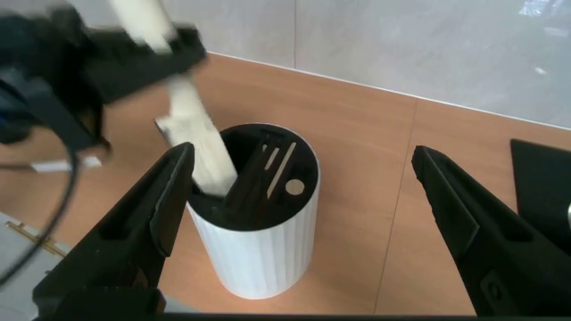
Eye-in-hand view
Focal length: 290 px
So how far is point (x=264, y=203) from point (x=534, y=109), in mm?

Around 675mm.

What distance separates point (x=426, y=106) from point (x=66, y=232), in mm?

Around 772mm.

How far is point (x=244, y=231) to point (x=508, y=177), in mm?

Around 527mm.

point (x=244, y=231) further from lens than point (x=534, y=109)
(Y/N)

N.

